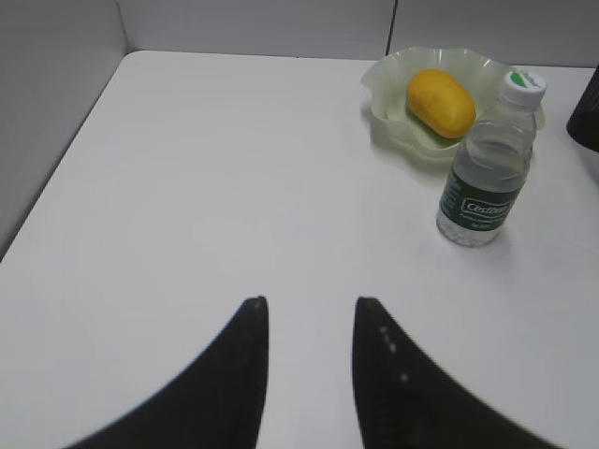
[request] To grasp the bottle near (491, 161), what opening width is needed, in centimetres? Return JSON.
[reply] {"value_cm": 5.8}
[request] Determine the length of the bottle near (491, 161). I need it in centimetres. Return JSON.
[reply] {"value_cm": 16.7}
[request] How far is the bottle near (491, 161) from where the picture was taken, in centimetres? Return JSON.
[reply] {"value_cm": 38.0}
